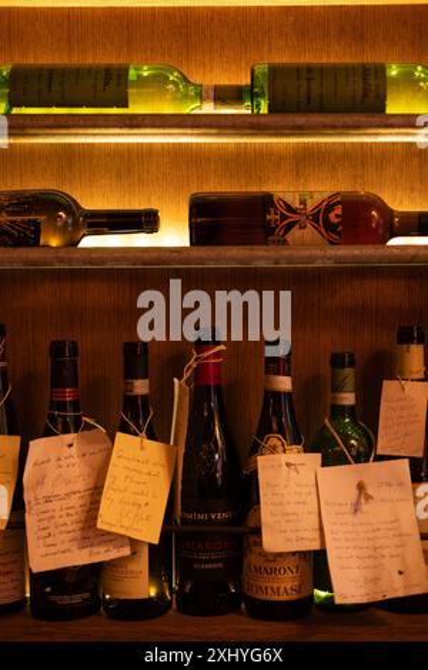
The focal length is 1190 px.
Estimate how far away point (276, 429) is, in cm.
136.4
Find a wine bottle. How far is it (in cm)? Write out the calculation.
Position in the image: (210, 499)
Edge pixels: (204, 334), (210, 613)
Size in pixels = √((210 − 204)² + (613 − 334)²) = 279 px
Actual size ≈ 30.3 cm
Depth = focal length × actual size / size in pixels = 1190 × 30.3 / 279 = 129.2 cm
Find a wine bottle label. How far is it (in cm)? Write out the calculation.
Position in the image: (69, 86)
Edge pixels: (9, 86), (127, 86)
Size in pixels = 127 − 9 = 118 px
Actual size ≈ 12.7 cm
Depth = focal length × actual size / size in pixels = 1190 × 12.7 / 118 = 128.1 cm
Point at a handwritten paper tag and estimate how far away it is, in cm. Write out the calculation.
Position in the image: (179, 438)
Edge pixels: (177, 522), (181, 382)
Size in pixels = √((181 − 177)² + (522 − 382)²) = 140 px
Actual size ≈ 15.1 cm
Depth = focal length × actual size / size in pixels = 1190 × 15.1 / 140 = 128.3 cm
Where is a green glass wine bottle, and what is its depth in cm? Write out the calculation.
Position in the image: (340, 452)
Edge pixels: (325, 606), (348, 352)
Size in pixels = √((348 − 325)² + (606 − 352)²) = 255 px
Actual size ≈ 28.9 cm
Depth = focal length × actual size / size in pixels = 1190 × 28.9 / 255 = 134.9 cm
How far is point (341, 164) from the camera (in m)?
1.407
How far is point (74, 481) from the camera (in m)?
1.257
